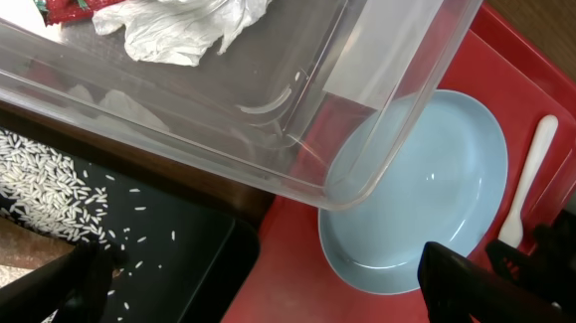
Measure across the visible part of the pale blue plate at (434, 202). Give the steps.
Physical size ~ 18.6 cm
Opposite edges: (345, 281), (498, 125)
Apparent size = sqrt((498 - 345)**2 + (281 - 125)**2) = 219 px
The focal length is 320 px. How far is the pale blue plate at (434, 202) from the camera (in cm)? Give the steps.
Distance = focal length * physical size / apparent size = 320 * 18.6 / 219 = 27.2 cm
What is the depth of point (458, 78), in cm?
27.1
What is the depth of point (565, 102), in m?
0.307
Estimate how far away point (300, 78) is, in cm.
23.1
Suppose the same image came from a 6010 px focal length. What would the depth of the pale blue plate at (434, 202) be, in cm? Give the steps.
Distance = focal length * physical size / apparent size = 6010 * 18.6 / 219 = 510.4 cm
